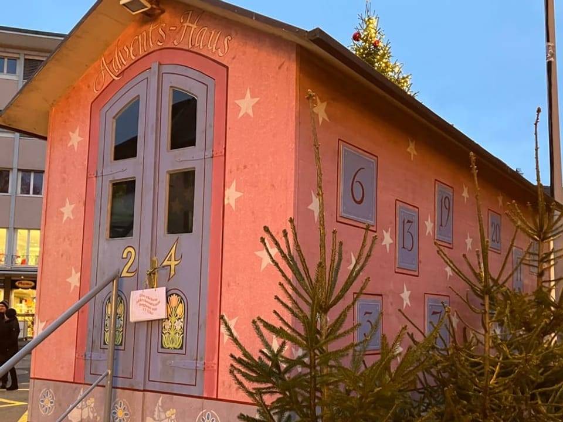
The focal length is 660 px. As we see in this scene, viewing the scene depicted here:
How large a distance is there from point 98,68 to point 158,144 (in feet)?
3.85

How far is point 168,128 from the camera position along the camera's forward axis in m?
5.57

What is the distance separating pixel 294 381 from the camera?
3.52 m

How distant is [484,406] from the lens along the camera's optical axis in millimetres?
4258

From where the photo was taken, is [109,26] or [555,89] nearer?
[109,26]

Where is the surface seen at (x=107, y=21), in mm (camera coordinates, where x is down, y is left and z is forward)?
(-1686, 1556, 5863)

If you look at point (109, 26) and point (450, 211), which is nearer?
point (109, 26)

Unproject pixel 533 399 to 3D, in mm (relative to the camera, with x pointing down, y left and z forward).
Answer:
(1486, -1990, 5184)

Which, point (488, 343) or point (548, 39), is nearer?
point (488, 343)

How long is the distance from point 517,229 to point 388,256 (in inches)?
46.3

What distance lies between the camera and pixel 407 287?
20.6ft

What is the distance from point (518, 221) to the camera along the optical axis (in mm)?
6387

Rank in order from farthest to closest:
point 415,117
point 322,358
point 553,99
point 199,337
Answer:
point 553,99, point 415,117, point 199,337, point 322,358

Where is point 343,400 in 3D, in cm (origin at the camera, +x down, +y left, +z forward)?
(99, -33, 345)

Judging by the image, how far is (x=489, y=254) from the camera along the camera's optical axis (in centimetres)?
909

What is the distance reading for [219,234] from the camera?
5.07m

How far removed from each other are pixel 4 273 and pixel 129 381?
95.7ft

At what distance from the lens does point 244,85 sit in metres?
5.14

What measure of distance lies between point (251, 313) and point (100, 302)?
1.67 meters

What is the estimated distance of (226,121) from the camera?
5.20 metres

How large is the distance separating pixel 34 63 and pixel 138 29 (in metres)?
30.2

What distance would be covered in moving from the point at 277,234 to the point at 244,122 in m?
0.96

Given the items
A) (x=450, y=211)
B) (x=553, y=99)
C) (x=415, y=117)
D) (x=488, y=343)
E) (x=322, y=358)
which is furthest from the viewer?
(x=553, y=99)
